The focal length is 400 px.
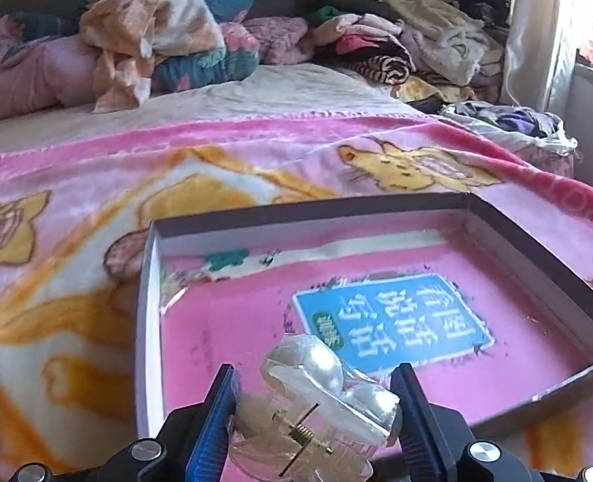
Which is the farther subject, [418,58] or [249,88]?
[418,58]

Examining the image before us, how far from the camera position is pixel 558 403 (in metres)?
0.177

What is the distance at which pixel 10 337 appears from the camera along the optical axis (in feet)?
0.743

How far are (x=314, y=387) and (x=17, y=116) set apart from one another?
1295 millimetres

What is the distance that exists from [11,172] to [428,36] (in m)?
1.629

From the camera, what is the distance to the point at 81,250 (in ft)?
1.074

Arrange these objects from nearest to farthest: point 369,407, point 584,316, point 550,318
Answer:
1. point 369,407
2. point 584,316
3. point 550,318

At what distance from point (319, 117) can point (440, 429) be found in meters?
0.693

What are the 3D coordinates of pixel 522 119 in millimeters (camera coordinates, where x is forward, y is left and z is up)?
(1296, -844, 483)

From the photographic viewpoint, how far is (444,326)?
25.4 centimetres

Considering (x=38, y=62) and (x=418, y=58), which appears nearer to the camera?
(x=38, y=62)

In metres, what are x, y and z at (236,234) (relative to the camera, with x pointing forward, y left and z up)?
(0.327, 0.049, 0.006)

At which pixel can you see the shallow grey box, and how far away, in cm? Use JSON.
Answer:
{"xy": [566, 281], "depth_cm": 25.8}

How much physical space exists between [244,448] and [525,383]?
0.198m

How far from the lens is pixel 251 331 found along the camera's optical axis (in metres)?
0.250

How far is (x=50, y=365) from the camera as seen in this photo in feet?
0.694

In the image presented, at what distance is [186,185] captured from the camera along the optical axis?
44.4 cm

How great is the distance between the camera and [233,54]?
1.069 meters
